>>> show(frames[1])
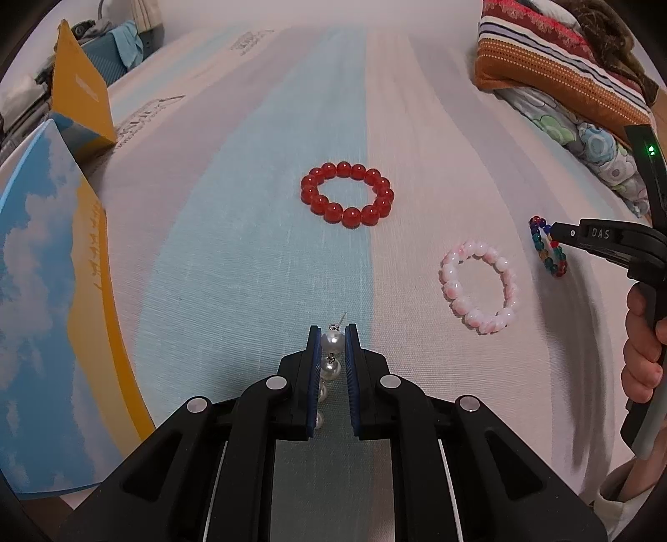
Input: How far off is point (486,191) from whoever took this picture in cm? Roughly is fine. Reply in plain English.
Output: Relative to the camera, point (486,191) sits at a depth of 23 centimetres.
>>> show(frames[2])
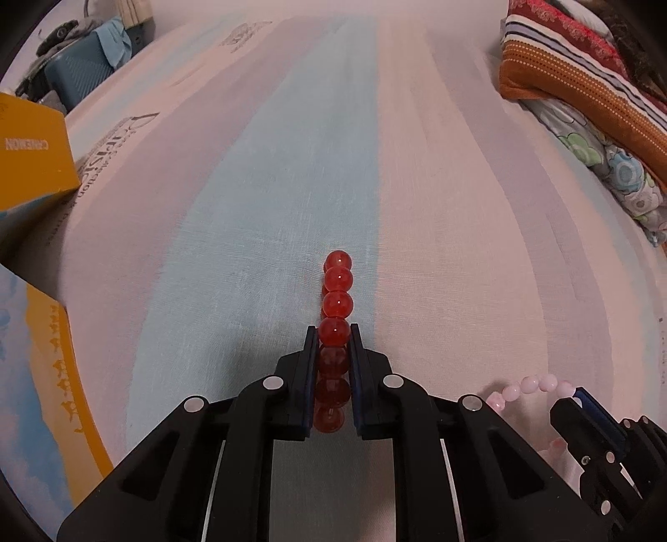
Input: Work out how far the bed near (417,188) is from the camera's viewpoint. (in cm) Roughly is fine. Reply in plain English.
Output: The distance between the lens and the bed near (417,188) is 21 centimetres.
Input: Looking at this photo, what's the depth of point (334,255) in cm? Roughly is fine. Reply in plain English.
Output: The camera sees point (334,255) at a depth of 14 centimetres.
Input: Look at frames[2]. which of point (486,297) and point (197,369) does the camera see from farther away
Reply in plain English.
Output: As for point (486,297) and point (197,369), the farther away is point (486,297).
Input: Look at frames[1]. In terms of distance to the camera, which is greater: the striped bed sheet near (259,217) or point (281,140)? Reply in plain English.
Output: Between the striped bed sheet near (259,217) and point (281,140), the greater distance from the camera belongs to point (281,140).
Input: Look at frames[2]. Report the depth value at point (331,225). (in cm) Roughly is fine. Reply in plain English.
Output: The distance from the camera to point (331,225) is 18 centimetres.
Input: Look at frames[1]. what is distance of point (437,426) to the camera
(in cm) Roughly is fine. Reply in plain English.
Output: From the lens, point (437,426) is about 6 centimetres away.
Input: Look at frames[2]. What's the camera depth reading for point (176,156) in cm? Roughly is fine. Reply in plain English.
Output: Along the camera's viewing axis, point (176,156) is 21 centimetres out.
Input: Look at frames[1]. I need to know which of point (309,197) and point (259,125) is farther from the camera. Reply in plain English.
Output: When point (309,197) and point (259,125) are compared by camera distance, the farther is point (259,125).
